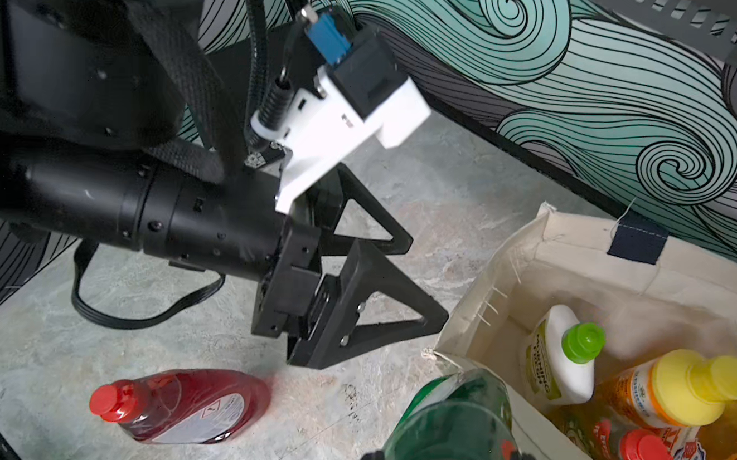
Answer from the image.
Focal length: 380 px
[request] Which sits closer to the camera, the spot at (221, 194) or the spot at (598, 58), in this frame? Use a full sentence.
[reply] Measured from the camera, the closer of the spot at (221, 194) and the spot at (598, 58) is the spot at (221, 194).
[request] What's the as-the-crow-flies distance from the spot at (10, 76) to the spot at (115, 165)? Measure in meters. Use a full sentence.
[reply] The real-world distance between the spot at (10, 76) and the spot at (115, 165) is approximately 0.040 meters.
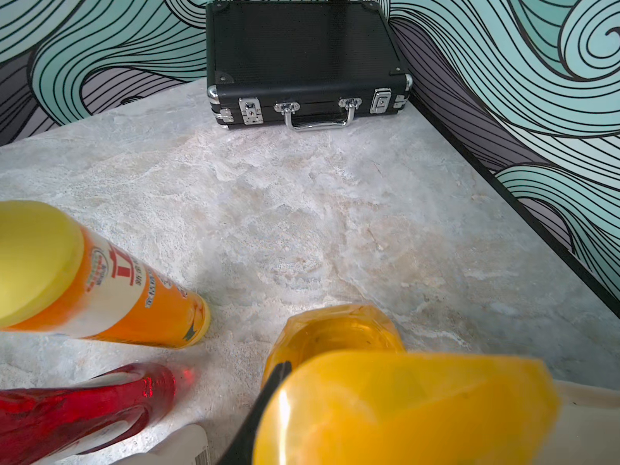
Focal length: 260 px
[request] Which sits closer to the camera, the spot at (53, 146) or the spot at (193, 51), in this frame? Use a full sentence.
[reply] Measured from the camera, the closer of the spot at (53, 146) and the spot at (193, 51) is the spot at (53, 146).
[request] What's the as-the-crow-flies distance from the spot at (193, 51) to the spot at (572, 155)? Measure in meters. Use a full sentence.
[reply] The real-world distance between the spot at (193, 51) and the spot at (572, 155) is approximately 0.614 meters.
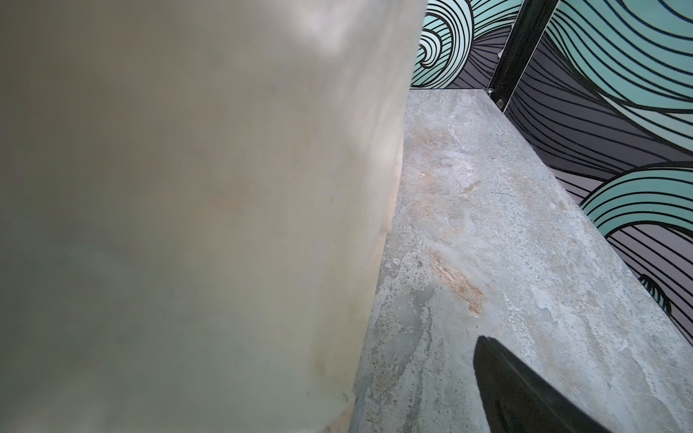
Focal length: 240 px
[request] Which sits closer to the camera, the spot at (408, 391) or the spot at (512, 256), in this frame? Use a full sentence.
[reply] Measured from the camera, the closer of the spot at (408, 391) and the spot at (512, 256) is the spot at (408, 391).
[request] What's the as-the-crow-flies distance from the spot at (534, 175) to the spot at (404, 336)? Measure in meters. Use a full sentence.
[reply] The real-world distance between the spot at (534, 175) and the spot at (404, 336) is approximately 0.241 meters.
